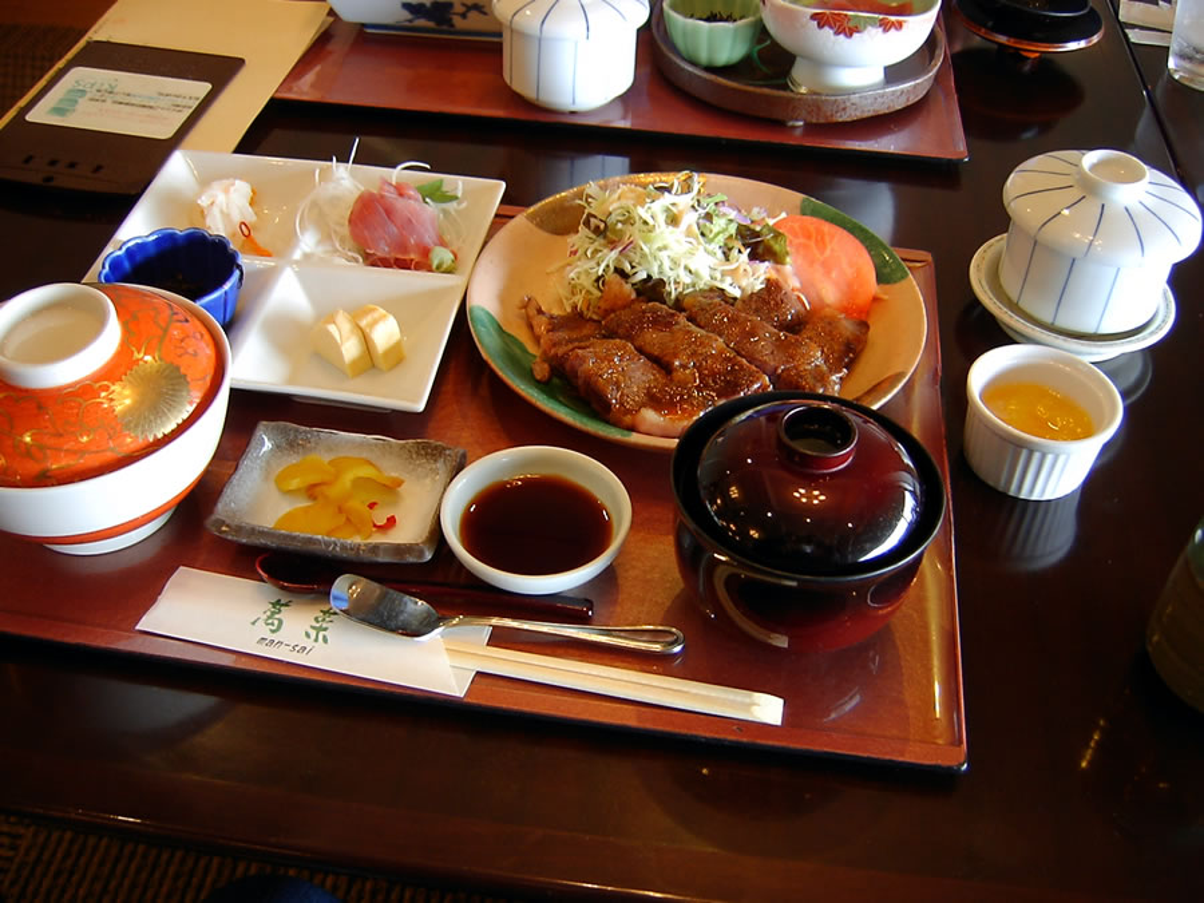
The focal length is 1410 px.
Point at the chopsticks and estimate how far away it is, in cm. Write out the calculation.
Position in the image: (617, 682)
Endpoints: (443, 645), (780, 712)
Span in pixels = sqrt((780 - 443)^2 + (712 - 645)^2) = 344 px
True span: about 12.8 cm
Distance from the camera = focal length * true span / span in pixels = 1410 * 12.8 / 344 = 52.5 cm
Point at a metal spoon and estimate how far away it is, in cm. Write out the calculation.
Position in the image: (430, 620)
Endpoints: (331, 601), (684, 644)
Span in pixels = sqrt((684 - 331)^2 + (644 - 601)^2) = 356 px
True span: about 13.5 cm
Distance from the camera = focal length * true span / span in pixels = 1410 * 13.5 / 356 = 53.5 cm
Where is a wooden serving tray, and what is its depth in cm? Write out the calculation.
Position in the image: (634, 113)
Endpoints: (297, 64), (961, 129)
Span in pixels = sqrt((961 - 297)^2 + (129 - 64)^2) = 667 px
True span: about 39.8 cm
Distance from the camera = focal length * true span / span in pixels = 1410 * 39.8 / 667 = 84.1 cm
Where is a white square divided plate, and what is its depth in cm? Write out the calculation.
Position in the image: (319, 278)
Endpoints: (138, 202), (447, 331)
Span in pixels = sqrt((447 - 138)^2 + (331 - 202)^2) = 335 px
True span: about 16.1 cm
Distance from the camera = focal length * true span / span in pixels = 1410 * 16.1 / 335 = 67.8 cm
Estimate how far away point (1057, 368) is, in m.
0.61
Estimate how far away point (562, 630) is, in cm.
53.3
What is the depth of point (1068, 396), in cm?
60.9
